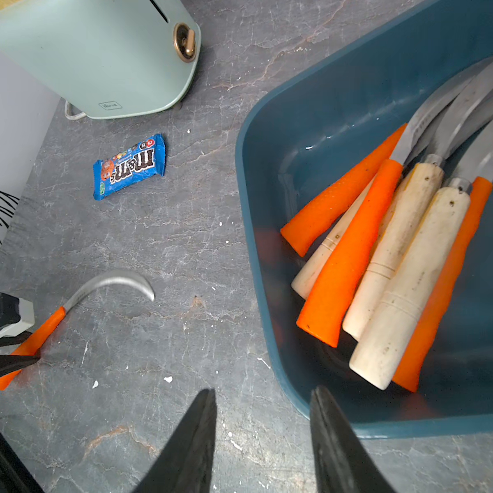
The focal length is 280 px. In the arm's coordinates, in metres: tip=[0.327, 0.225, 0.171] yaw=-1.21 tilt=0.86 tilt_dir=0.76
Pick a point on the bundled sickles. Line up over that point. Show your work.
Bundled sickles: at (388, 256)
Spot straight below the gripper: (338, 367)
Error right in the image ≈ 0.045 m
Error up in the image ≈ 0.072 m
Image right, in the arm's axes = (cos(yaw), sin(yaw)) = (cos(-1.21), sin(-1.21)) = (0.353, -0.936)
Image up, in the arm's axes = (-sin(yaw), cos(yaw)) = (0.936, 0.353)
Move = error right × image right + error up × image up = 0.045 × (0.353, -0.936) + 0.072 × (0.936, 0.353) = (0.083, -0.017) m
New position = tip + move = (0.327, 0.225) + (0.083, -0.017) = (0.410, 0.208) m
Distance to move = √(0.083² + (-0.017)²) = 0.085 m
Lined up already (within 0.02 m)? 0.085 ≥ 0.02, so no
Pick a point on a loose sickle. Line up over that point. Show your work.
Loose sickle: at (47, 327)
Spot straight below the gripper: (338, 367)
Error right in the image ≈ -0.411 m
Error up in the image ≈ 0.032 m
Image right, in the arm's axes = (cos(yaw), sin(yaw)) = (cos(-1.21), sin(-1.21)) = (0.353, -0.936)
Image up, in the arm's axes = (-sin(yaw), cos(yaw)) = (0.936, 0.353)
Move = error right × image right + error up × image up = -0.411 × (0.353, -0.936) + 0.032 × (0.936, 0.353) = (-0.115, 0.396) m
New position = tip + move = (0.327, 0.225) + (-0.115, 0.396) = (0.212, 0.621) m
Distance to move = √((-0.115)² + 0.396²) = 0.412 m
Lined up already (within 0.02 m)? 0.412 ≥ 0.02, so no
